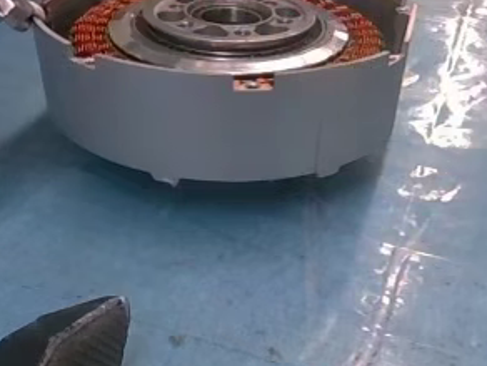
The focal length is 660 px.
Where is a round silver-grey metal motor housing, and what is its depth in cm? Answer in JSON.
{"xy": [195, 106], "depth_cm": 12.8}
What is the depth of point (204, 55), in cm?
14.2
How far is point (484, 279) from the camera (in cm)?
13.2
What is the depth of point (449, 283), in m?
0.130
